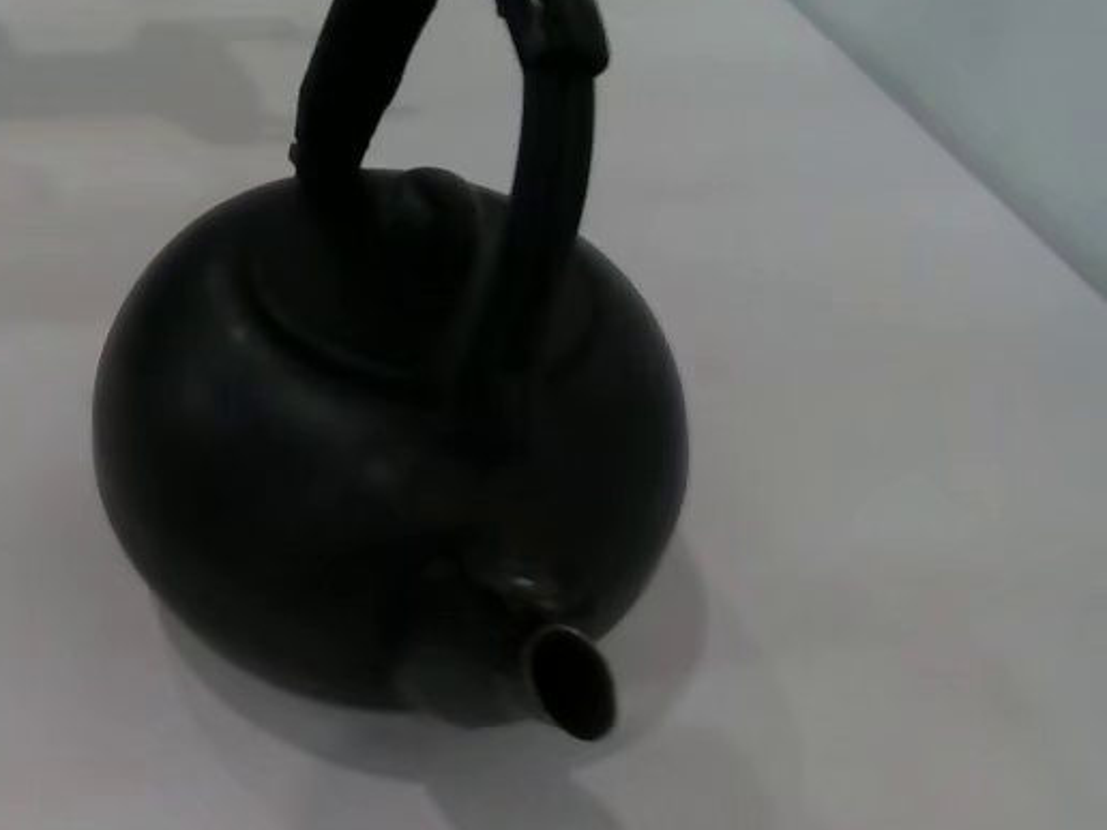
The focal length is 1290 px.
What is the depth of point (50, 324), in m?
0.363
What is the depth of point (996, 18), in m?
0.468
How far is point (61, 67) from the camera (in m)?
0.460
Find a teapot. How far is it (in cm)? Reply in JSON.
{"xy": [378, 442], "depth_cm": 23.2}
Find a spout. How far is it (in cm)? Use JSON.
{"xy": [563, 676], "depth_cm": 19.8}
